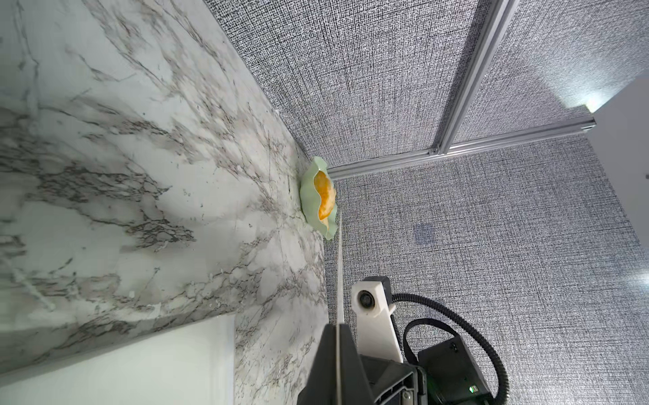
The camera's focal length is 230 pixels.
**Question:** Please tell me the depth of the spot at (568, 160) as seen from the camera.
A) 0.318 metres
B) 0.731 metres
C) 0.482 metres
**Answer:** B

**Question:** Compute the norm of the vector from the spot at (296, 131) to the spot at (142, 44).
A) 0.434 metres
B) 2.520 metres
C) 0.780 metres
D) 1.402 metres
**Answer:** A

**Question:** Which is farther out, the spot at (334, 27) or the spot at (181, 236)?
A) the spot at (334, 27)
B) the spot at (181, 236)
**Answer:** A

**Question:** Which one's further back, the spot at (296, 131) or the spot at (142, 44)?
A) the spot at (296, 131)
B) the spot at (142, 44)
**Answer:** A

**Question:** Tell me the distance between the spot at (568, 160) and the spot at (266, 187).
A) 1.816 metres
B) 0.945 metres
**Answer:** B

**Question:** Need depth of the spot at (266, 187) from the camera.
A) 0.703 metres
B) 2.026 metres
C) 1.193 metres
D) 0.414 metres
**Answer:** D

**Question:** Is the spot at (272, 325) less than 0.2 metres from the camera?
A) No
B) Yes
**Answer:** A

